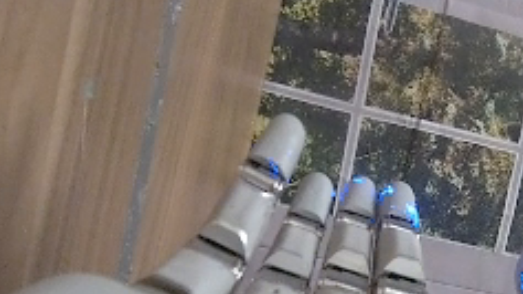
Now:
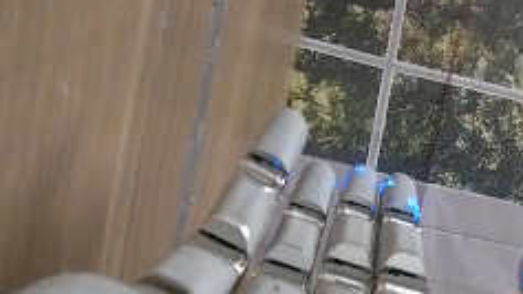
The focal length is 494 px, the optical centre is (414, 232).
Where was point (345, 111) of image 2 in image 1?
[312, 156]
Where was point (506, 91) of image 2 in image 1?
[477, 137]
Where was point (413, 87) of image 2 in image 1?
[382, 132]
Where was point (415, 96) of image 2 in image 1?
[384, 141]
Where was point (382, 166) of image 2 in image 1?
hidden
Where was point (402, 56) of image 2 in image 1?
[371, 101]
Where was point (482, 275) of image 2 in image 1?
out of view
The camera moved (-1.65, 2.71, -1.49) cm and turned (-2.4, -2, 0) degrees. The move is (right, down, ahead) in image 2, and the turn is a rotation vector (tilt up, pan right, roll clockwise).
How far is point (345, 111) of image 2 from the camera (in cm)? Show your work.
Same point in image 1: (312, 156)
Lens distortion: small, but non-square pixels can throw off triangulation
Estimated depth ~ 57.3 cm
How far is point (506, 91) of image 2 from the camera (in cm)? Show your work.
Same point in image 1: (477, 137)
Lens distortion: small, but non-square pixels can throw off triangulation
Estimated depth ~ 58.1 cm
